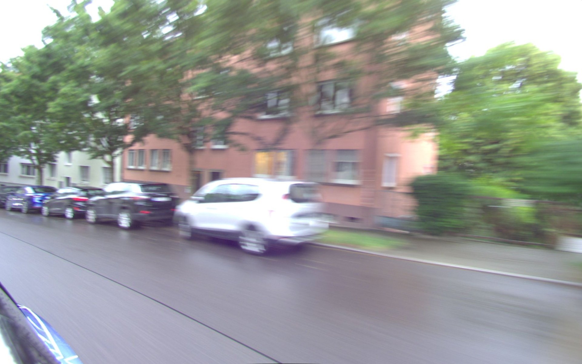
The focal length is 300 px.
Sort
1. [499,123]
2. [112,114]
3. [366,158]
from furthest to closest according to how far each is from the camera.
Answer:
[112,114] > [366,158] > [499,123]

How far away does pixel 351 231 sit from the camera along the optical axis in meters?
11.5

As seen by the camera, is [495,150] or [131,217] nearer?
[131,217]

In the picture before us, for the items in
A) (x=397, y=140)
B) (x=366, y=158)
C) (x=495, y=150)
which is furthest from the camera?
(x=495, y=150)

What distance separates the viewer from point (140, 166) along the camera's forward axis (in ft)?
73.7

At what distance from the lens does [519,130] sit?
30.4 feet

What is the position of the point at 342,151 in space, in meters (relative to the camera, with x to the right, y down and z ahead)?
(2.35, -1.18, 12.57)

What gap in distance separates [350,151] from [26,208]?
55.8 ft

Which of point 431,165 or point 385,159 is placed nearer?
point 385,159

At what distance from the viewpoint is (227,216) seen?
23.2ft

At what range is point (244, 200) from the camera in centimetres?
677

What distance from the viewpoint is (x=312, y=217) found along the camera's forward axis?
6.68 meters

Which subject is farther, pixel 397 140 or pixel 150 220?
pixel 397 140

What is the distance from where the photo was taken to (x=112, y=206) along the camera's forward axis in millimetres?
10616

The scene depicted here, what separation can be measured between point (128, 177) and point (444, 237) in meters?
21.5

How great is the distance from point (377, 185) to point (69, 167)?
28211mm

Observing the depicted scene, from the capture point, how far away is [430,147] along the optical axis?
1882 cm

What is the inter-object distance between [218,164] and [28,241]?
983cm

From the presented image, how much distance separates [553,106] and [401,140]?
211 inches

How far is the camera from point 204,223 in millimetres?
7677

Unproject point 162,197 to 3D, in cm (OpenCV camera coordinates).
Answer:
(-429, 55, 1042)

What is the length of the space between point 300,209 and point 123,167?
69.3 ft

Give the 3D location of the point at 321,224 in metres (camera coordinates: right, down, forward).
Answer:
(0.82, 1.01, 7.16)
